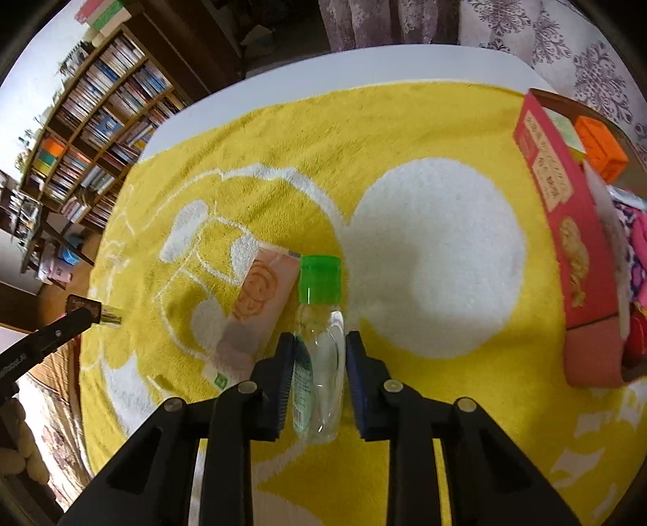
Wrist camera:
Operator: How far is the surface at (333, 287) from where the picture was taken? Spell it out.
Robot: Eleven centimetres
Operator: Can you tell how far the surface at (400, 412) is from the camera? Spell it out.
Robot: Six centimetres
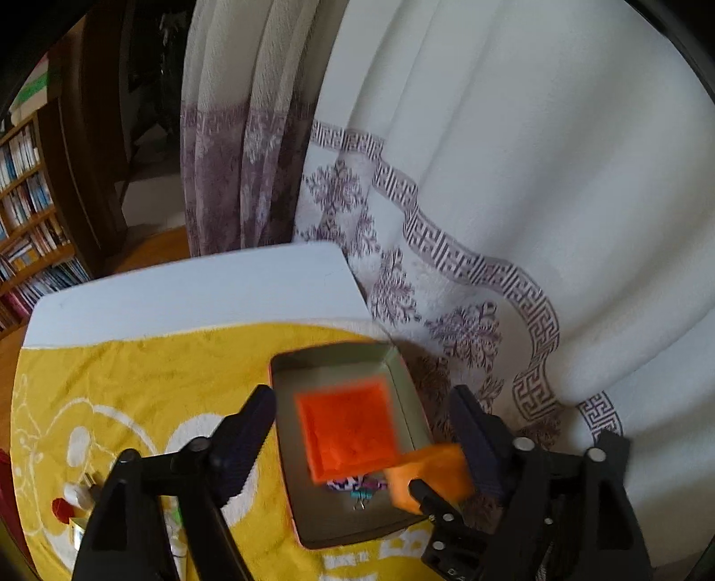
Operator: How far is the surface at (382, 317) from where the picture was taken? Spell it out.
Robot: Forty-four centimetres
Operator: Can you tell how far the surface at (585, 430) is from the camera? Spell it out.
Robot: Twenty-five centimetres
